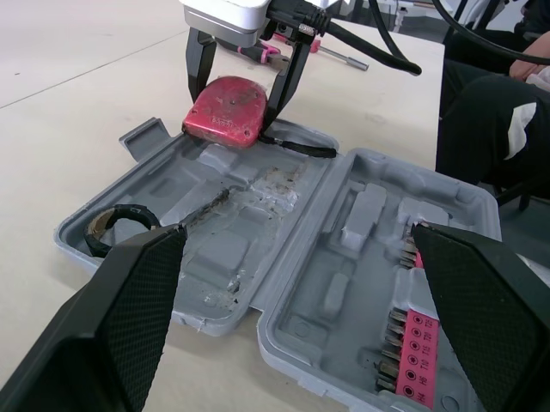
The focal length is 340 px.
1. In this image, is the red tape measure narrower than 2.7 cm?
no
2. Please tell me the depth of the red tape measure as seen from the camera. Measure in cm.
26.4 cm
